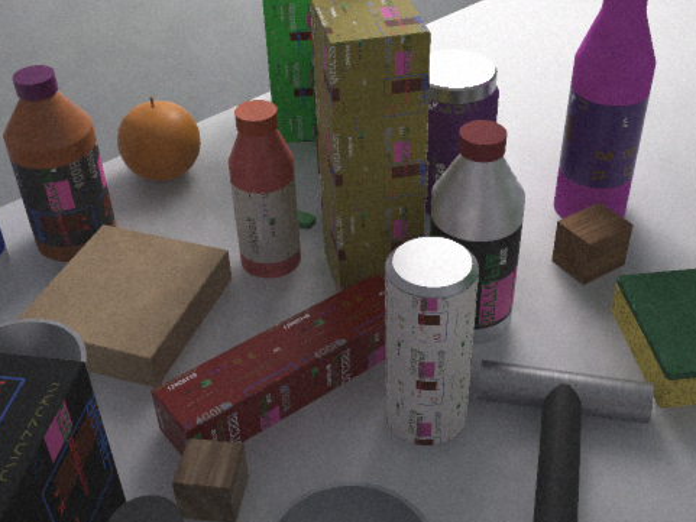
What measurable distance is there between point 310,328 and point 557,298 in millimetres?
199

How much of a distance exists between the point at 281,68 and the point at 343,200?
0.784 feet

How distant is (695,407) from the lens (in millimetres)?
605

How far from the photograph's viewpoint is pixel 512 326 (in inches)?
26.38

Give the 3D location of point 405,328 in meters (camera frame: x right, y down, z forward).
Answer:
(0.033, 0.039, 0.523)

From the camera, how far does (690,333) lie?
61.1 centimetres

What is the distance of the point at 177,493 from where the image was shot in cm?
53.3

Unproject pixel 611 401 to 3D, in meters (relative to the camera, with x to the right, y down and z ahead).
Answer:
(0.168, 0.090, 0.583)

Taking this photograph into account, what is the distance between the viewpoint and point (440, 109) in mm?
706

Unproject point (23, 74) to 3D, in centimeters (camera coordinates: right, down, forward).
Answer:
(-23.6, -13.6, 67.4)

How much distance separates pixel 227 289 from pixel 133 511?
352 mm

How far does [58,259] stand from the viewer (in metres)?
0.742

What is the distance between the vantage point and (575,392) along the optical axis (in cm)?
58.6

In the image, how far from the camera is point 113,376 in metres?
0.639

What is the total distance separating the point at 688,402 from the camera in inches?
23.67
